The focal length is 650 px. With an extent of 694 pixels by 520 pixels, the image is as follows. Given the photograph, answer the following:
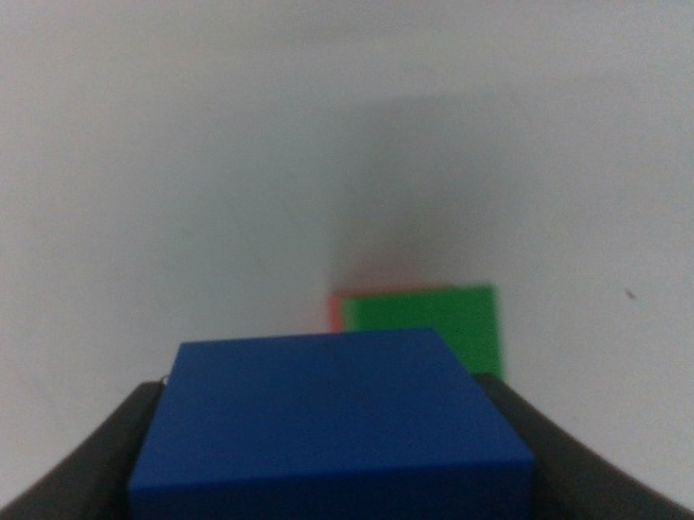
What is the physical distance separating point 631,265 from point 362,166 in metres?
0.143

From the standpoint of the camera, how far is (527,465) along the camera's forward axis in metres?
0.090

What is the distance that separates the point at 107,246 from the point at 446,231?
16.7 cm

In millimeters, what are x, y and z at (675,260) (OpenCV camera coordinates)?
(163, 0, 341)

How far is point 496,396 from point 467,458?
0.036 ft

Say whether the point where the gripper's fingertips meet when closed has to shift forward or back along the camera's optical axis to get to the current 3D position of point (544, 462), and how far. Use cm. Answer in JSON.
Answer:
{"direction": "back", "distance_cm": 3.2}

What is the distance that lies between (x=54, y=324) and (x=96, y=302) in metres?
0.022

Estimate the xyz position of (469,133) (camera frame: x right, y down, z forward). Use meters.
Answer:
(0.061, -0.064, 0.334)

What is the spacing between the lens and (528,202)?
1.101 feet

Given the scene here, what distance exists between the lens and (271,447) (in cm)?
11.4

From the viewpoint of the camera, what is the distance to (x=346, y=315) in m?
0.233

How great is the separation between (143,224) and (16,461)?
129mm

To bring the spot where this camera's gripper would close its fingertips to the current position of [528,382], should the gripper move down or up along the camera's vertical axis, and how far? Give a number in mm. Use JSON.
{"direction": "down", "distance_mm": 29}

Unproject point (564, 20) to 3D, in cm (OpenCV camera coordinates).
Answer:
(11.0, -12.2, 34.3)

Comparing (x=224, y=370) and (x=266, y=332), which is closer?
(x=224, y=370)

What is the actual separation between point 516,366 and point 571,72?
151 millimetres

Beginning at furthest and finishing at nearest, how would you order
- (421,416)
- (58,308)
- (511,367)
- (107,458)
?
(511,367), (58,308), (421,416), (107,458)

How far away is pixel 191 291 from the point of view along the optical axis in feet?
1.037

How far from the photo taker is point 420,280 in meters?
0.328

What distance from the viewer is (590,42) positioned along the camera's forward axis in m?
0.344

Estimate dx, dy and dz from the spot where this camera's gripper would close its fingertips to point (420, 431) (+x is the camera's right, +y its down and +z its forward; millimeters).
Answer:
(18, 1, 3)

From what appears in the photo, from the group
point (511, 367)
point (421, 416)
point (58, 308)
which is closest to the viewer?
point (421, 416)

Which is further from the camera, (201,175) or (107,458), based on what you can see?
(201,175)

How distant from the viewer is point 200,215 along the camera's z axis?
31.8cm

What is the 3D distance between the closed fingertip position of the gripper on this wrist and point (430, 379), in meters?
0.037

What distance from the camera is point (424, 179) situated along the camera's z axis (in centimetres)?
33.1
